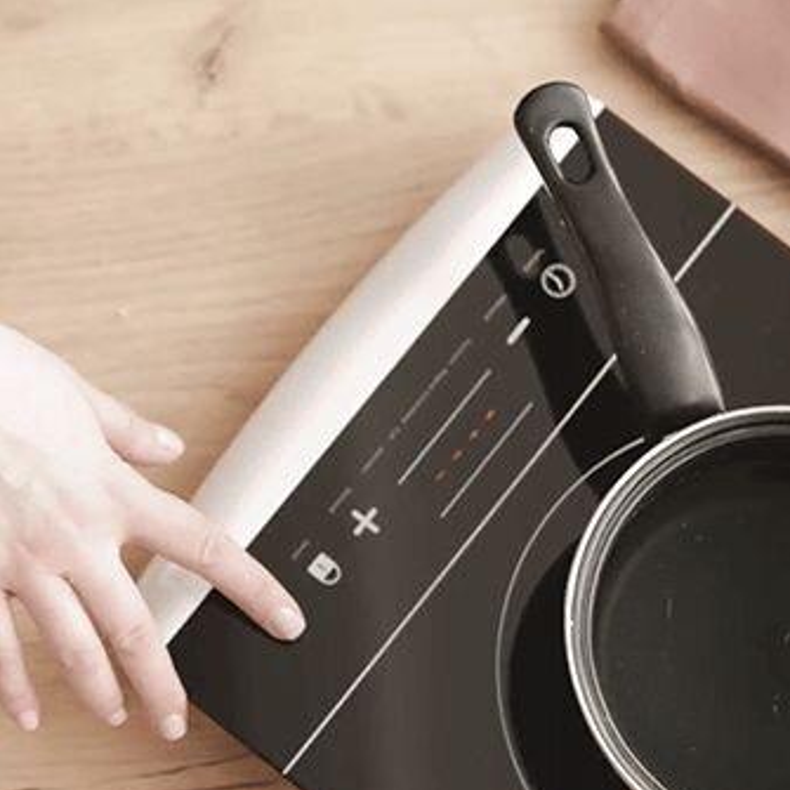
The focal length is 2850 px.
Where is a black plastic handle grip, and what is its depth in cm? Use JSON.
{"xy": [623, 267], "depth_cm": 106.0}
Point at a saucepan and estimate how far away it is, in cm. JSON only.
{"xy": [769, 578], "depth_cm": 103.4}
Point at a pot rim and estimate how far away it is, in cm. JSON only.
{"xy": [649, 781], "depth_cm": 99.0}
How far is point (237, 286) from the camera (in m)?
1.128
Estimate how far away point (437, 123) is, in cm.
114.5
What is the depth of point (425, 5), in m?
1.155
